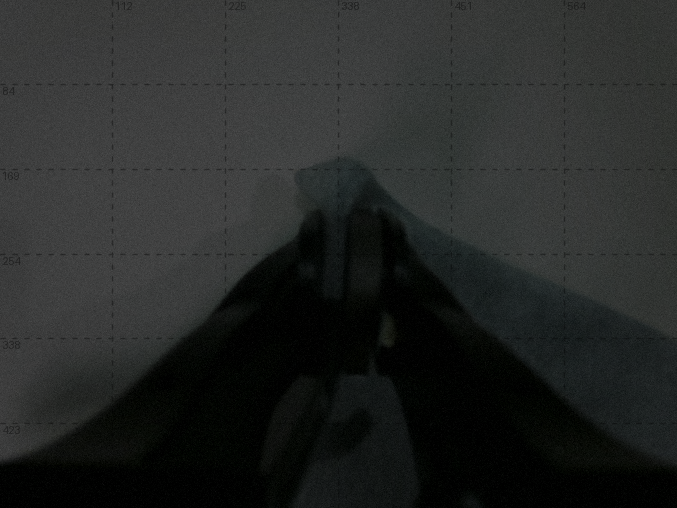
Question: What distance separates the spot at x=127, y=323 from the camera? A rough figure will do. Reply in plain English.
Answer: Seen from the camera, the spot at x=127, y=323 lies at a depth of 0.14m.

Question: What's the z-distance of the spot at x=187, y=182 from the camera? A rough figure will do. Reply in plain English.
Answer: The z-distance from the camera to the spot at x=187, y=182 is 0.14m.

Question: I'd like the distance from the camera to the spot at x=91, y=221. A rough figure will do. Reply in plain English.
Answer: The z-distance from the camera to the spot at x=91, y=221 is 0.13m.

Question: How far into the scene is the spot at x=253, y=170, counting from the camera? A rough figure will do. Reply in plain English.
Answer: Seen from the camera, the spot at x=253, y=170 lies at a depth of 0.15m.

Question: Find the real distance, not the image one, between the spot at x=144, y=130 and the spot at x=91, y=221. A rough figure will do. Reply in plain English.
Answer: The straight-line distance between the spot at x=144, y=130 and the spot at x=91, y=221 is 0.04m.

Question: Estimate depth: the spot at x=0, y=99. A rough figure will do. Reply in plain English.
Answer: The z-distance from the camera to the spot at x=0, y=99 is 0.13m.

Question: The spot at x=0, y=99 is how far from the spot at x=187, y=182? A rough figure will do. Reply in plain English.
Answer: A straight line from the spot at x=187, y=182 to the spot at x=0, y=99 would be 0.06m long.

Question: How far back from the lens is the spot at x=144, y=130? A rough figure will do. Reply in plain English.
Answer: The distance between the camera and the spot at x=144, y=130 comes out to 0.14m.

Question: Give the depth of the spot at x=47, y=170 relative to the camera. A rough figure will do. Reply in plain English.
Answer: Seen from the camera, the spot at x=47, y=170 lies at a depth of 0.13m.

